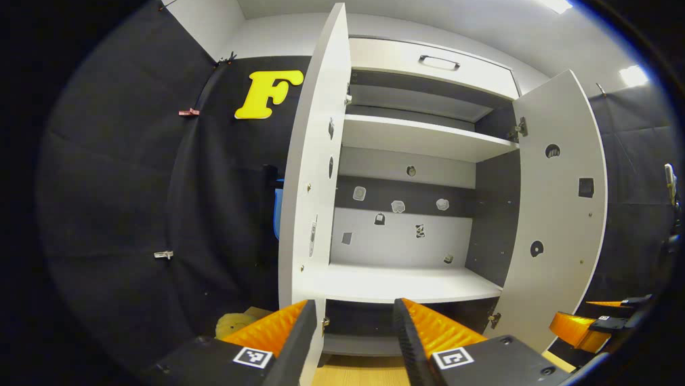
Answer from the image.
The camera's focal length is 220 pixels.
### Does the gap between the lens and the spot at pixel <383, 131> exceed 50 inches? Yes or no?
no

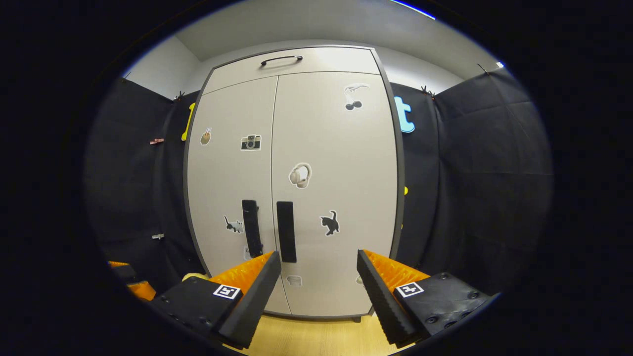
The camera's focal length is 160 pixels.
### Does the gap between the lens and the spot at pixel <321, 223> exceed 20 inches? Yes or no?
no

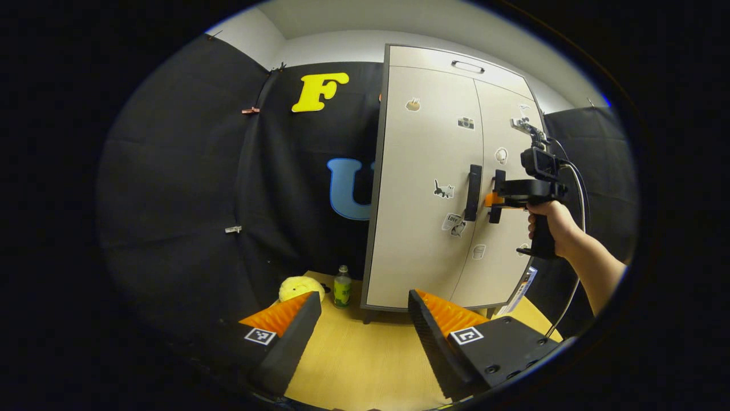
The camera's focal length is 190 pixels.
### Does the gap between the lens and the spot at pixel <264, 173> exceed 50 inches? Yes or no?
no

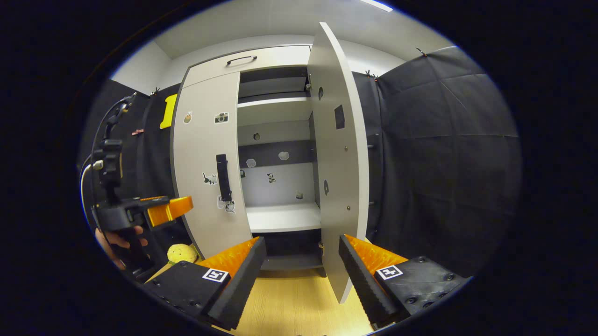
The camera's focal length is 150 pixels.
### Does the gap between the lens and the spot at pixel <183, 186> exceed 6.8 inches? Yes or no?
yes

